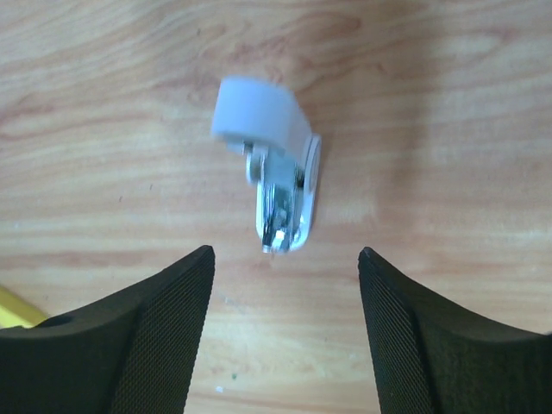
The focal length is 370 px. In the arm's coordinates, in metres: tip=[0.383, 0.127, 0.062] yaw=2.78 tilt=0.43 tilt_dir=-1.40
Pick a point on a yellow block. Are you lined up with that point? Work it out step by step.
Yellow block: pixel (5, 308)
Where the gripper would land: (302, 217)
Gap right in the image ≈ -0.232 m
Gap up in the image ≈ -0.113 m
Image right, in the arm's axes = (cos(yaw), sin(yaw)) = (cos(2.78), sin(2.78)) = (-0.935, 0.354)
Image up, in the arm's axes = (-sin(yaw), cos(yaw)) = (-0.354, -0.935)
Move = gap right * image right + gap up * image up = -0.232 * (-0.935, 0.354) + (-0.113) * (-0.354, -0.935) = (0.257, 0.024) m
Goal = tip + move = (0.383, 0.127) + (0.257, 0.024) = (0.640, 0.151) m
Length of the move = sqrt(0.257^2 + 0.024^2) = 0.258 m
Lined up (within 0.02 m)? 0.258 >= 0.02, so no
